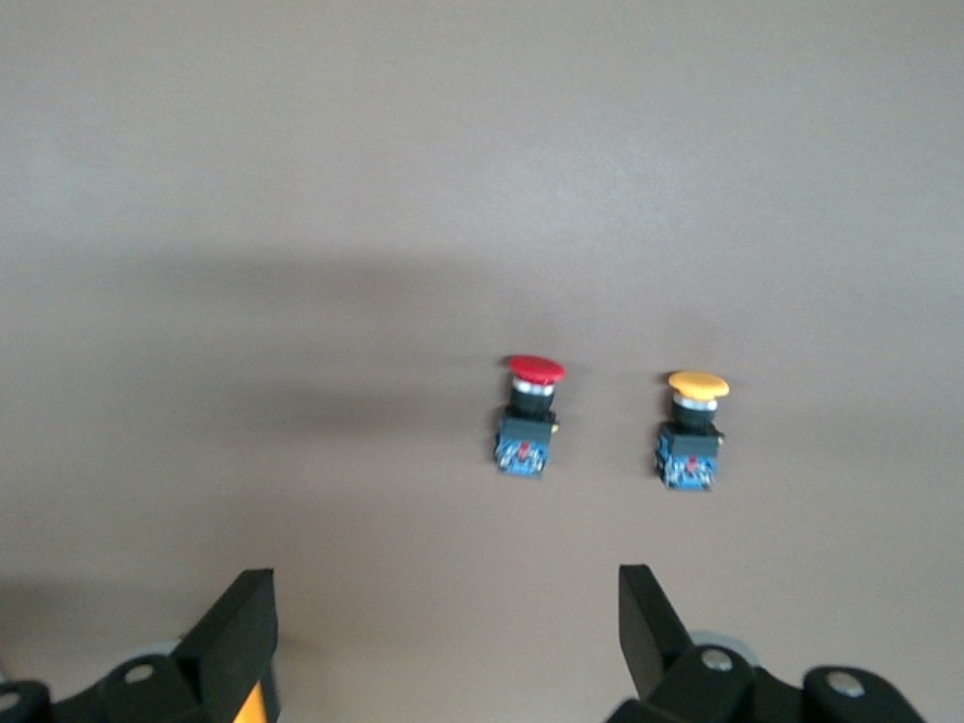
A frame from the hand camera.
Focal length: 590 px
What's the along-axis gap between the gripper tips and the yellow-capped button near (695, 384)?
1. 12.9 centimeters
2. 22.1 centimeters
=> 2
the move, not forward, that aims the claw at the yellow-capped button near (695, 384)?
1. 15.1 centimeters right, 2.0 centimeters up
2. 15.1 centimeters left, 2.0 centimeters up
3. 15.1 centimeters right, 2.0 centimeters down
4. 15.1 centimeters left, 2.0 centimeters down
=> 1
